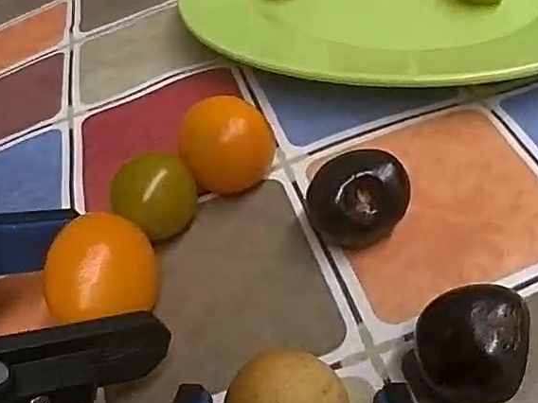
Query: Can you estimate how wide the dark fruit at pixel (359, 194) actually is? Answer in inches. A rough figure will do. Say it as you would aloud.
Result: One inch
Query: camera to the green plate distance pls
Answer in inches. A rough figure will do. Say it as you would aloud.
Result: Ten inches
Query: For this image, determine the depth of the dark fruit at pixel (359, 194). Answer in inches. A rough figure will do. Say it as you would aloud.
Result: Six inches
